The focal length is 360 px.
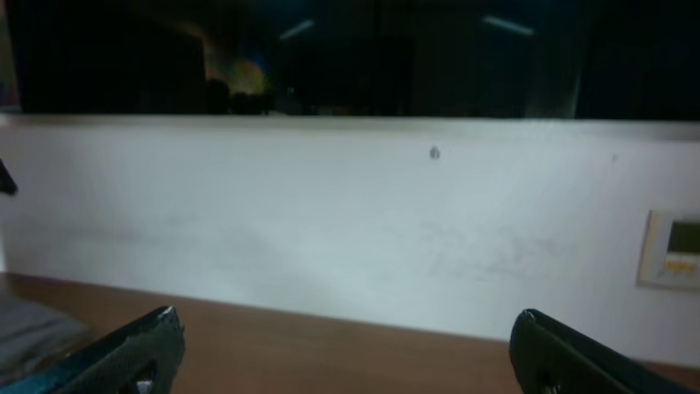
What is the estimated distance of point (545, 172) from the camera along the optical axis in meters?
0.592

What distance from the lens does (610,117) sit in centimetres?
57.6

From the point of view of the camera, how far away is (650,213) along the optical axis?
22.41 inches

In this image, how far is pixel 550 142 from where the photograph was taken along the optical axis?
0.584 meters

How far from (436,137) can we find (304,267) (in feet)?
1.167

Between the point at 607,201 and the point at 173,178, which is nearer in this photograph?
the point at 607,201

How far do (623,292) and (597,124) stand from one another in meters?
0.289

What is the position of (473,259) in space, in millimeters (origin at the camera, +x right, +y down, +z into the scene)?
(228, 116, 640)

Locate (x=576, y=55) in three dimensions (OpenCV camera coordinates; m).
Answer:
(0.378, -0.230, 0.577)

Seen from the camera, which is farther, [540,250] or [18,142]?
[18,142]

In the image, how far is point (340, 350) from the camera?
0.603m

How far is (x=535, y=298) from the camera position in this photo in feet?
2.059

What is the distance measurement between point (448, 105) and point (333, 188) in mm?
258

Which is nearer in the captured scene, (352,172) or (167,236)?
(352,172)

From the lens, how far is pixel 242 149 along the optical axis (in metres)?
0.697

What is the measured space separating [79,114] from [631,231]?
3.657 ft

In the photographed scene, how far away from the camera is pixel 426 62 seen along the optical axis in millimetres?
628

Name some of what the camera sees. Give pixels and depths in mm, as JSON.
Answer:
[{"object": "white wall", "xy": [350, 208], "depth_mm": 672}, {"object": "small panel", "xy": [673, 251], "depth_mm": 565}]
